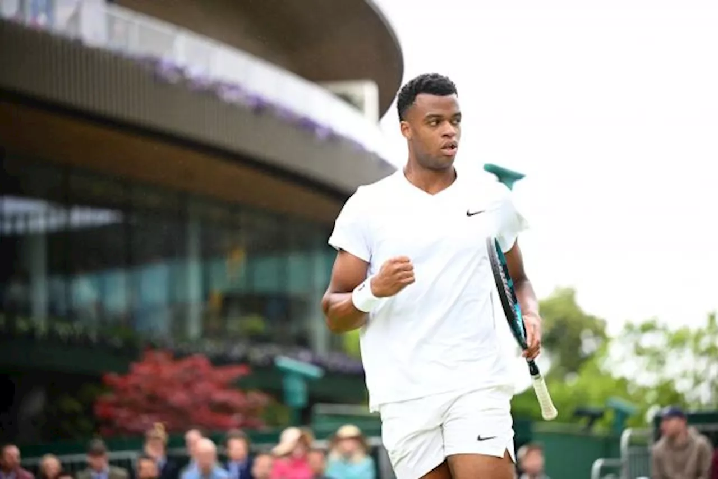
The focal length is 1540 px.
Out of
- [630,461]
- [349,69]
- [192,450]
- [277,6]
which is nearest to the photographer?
[192,450]

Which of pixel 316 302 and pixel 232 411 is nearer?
pixel 232 411

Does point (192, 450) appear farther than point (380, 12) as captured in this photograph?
No

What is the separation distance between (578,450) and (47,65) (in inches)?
398

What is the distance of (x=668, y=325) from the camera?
31625mm

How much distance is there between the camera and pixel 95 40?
25016mm

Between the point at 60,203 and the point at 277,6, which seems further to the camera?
the point at 277,6

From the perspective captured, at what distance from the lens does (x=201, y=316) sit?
1336 inches

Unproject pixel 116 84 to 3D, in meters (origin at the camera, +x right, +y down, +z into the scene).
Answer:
(-4.07, -2.60, 25.89)

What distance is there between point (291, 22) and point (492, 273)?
1277 inches

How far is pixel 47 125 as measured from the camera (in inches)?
1048

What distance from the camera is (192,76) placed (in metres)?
27.5

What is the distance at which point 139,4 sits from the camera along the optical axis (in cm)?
2872

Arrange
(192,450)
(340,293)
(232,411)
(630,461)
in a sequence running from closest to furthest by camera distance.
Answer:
(340,293)
(192,450)
(630,461)
(232,411)

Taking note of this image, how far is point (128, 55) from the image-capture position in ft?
85.2

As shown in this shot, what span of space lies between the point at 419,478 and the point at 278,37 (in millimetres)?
33328

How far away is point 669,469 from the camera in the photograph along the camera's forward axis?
1377 cm

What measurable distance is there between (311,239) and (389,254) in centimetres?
3378

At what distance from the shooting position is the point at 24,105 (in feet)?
81.3

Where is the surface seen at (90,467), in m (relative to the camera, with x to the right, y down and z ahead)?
(-2.54, 2.16, 14.55)

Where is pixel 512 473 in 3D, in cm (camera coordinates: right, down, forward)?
(55, 85, 557)

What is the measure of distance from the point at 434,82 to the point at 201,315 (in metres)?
28.6

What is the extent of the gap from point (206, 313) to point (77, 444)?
57.5 feet
